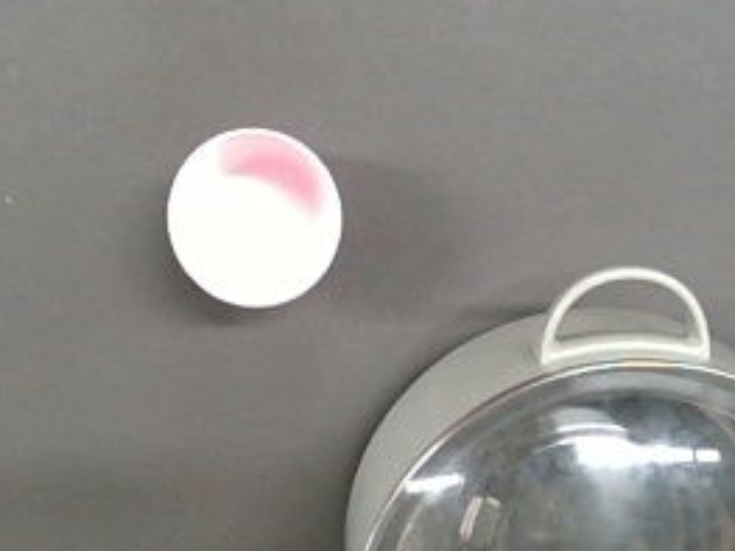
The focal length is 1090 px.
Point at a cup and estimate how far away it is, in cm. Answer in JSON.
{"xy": [252, 219], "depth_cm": 50.8}
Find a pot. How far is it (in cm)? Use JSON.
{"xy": [434, 474], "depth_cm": 45.5}
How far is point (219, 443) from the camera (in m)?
0.579
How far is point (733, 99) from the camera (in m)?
0.538
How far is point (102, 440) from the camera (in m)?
0.577
